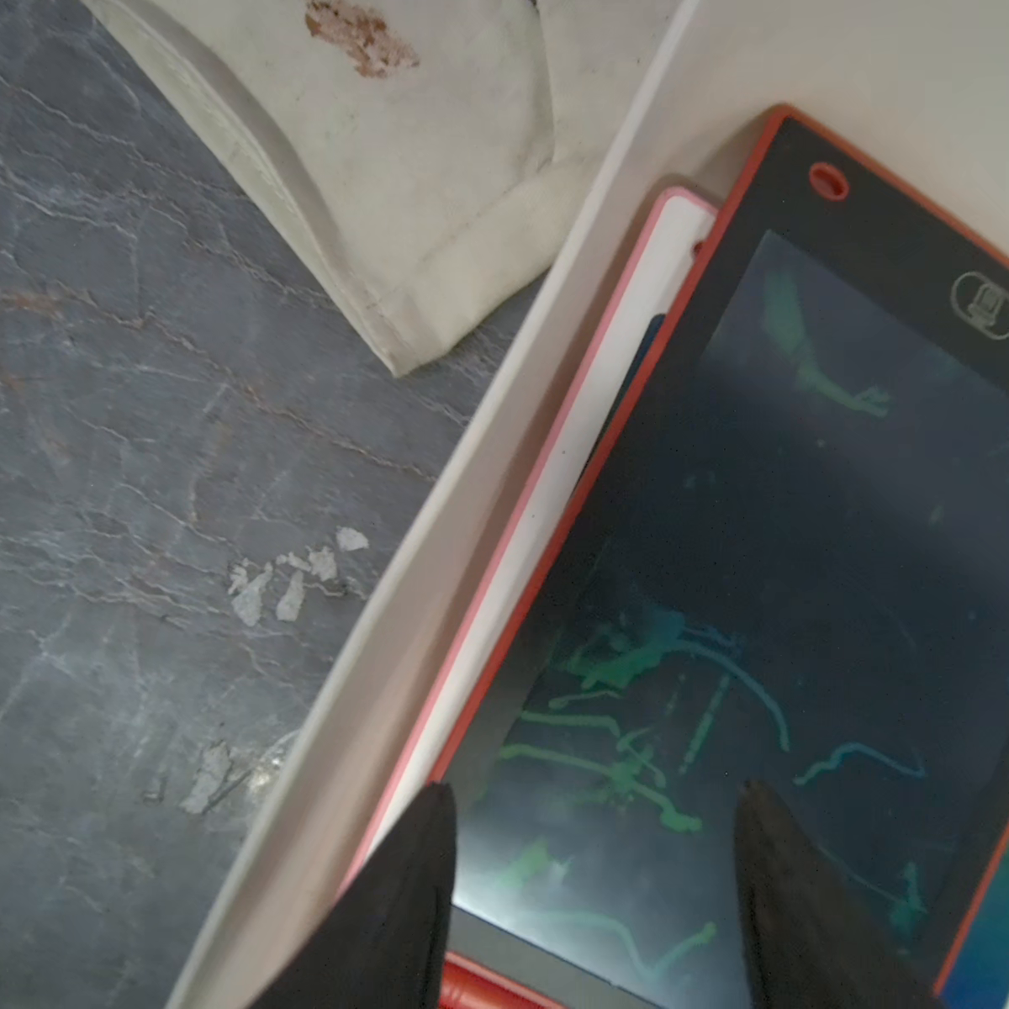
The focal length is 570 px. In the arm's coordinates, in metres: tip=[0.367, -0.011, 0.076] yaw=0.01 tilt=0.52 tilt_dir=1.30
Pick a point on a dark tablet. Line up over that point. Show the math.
Dark tablet: pixel (813, 607)
Where the gripper would land: (555, 726)
Gap right in the picture ≈ 0.065 m
Gap up in the picture ≈ 0.025 m
Picture right, in the arm's axes = (cos(yaw), sin(yaw)) = (cos(0.01), sin(0.01)) = (1.000, 0.010)
Picture up, in the arm's axes = (-sin(yaw), cos(yaw)) = (-0.010, 1.000)
Move = gap right · picture right + gap up · picture up = 0.065 · (1.000, 0.010) + 0.025 · (-0.010, 1.000) = (0.065, 0.026) m
Target = tip + move = (0.367, -0.011) + (0.065, 0.026) = (0.432, 0.015) m
Length of the move = √(0.065² + 0.026²) = 0.070 m
Lined up to begin with (within 0.02 m)? 0.070 ≥ 0.02, so no
